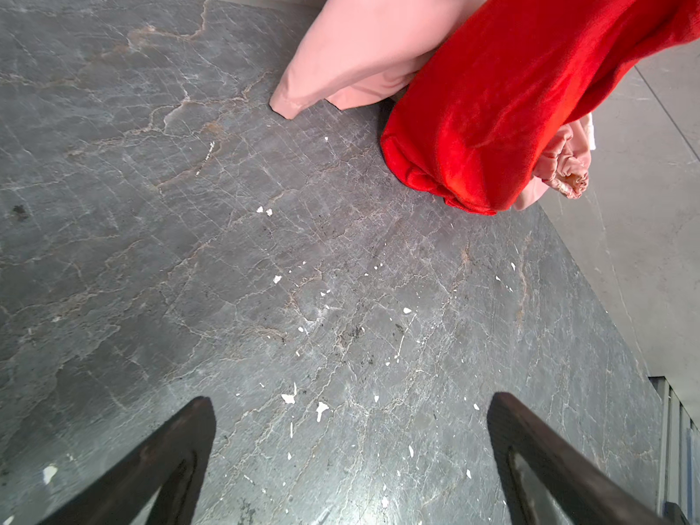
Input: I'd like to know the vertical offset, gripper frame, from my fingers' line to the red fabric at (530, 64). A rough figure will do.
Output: From the hand camera's perspective, the red fabric at (530, 64) is offset from the gripper centerline by 104 millimeters up.
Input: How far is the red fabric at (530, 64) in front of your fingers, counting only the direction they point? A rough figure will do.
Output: Along the tool axis, the red fabric at (530, 64) sits beyond the tool tip by 178 millimeters.
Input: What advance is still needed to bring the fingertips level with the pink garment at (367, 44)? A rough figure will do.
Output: The gripper's remaining advance to be level with the pink garment at (367, 44) is 228 millimeters.
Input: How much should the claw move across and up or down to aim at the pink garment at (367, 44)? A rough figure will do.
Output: Getting the TCP in line with the pink garment at (367, 44) takes 15 millimeters right and 121 millimeters up.
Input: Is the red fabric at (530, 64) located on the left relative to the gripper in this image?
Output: No.
